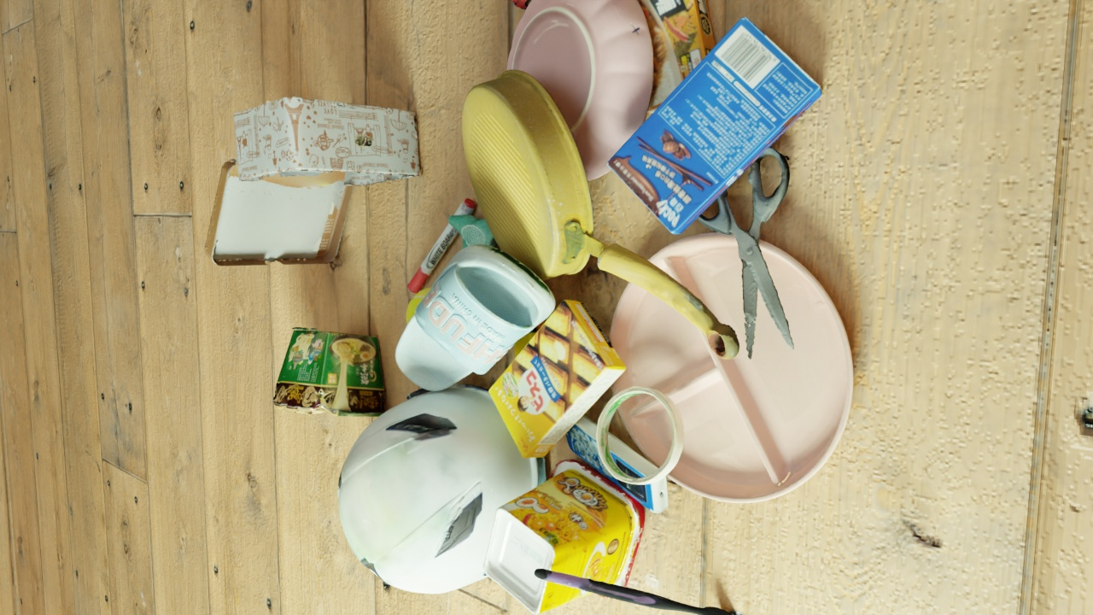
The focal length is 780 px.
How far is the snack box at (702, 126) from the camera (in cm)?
63.1
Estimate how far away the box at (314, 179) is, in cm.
93.4
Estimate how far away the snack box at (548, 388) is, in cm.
75.9
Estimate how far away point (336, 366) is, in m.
0.954
